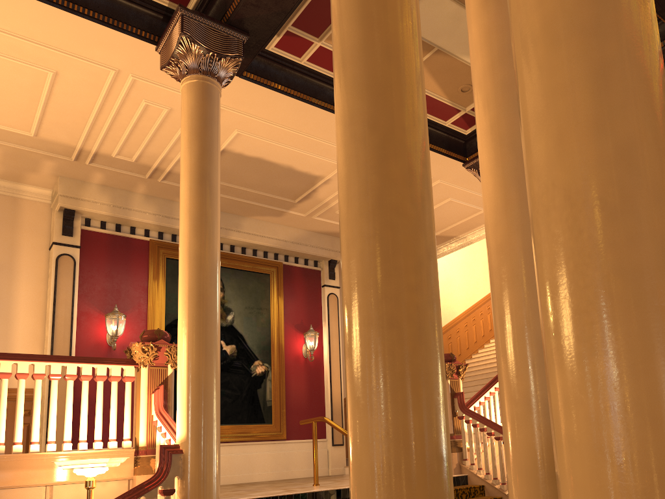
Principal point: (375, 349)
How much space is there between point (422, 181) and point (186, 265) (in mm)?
3376

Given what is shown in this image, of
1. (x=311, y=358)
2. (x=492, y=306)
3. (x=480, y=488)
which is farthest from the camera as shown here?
(x=311, y=358)

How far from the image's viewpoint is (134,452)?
18.0 ft

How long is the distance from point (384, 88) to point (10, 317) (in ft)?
27.5

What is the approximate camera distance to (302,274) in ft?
37.4

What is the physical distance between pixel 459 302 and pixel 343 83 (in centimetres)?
1269

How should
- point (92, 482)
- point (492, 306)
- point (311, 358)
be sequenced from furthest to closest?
point (311, 358), point (92, 482), point (492, 306)

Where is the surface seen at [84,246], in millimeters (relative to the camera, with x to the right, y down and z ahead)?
(-4655, -1641, 8948)

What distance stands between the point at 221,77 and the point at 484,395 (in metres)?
5.73

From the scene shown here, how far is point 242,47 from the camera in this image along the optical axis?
17.5 ft

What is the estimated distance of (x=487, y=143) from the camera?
2606 millimetres

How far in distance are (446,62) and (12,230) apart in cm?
682

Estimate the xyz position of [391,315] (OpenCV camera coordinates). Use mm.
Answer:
(45, -113, 1844)

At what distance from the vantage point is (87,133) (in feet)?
24.6

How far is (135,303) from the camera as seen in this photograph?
30.4 ft

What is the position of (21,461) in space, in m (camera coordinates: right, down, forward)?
(-3.08, 0.97, 4.91)

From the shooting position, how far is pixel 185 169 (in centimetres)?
500

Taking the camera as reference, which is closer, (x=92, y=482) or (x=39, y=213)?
(x=92, y=482)

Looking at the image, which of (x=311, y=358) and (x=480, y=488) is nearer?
(x=480, y=488)

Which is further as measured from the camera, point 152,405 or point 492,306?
point 152,405

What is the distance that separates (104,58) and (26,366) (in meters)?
3.50

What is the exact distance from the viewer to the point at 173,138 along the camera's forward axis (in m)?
7.74

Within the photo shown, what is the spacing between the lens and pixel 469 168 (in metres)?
8.02
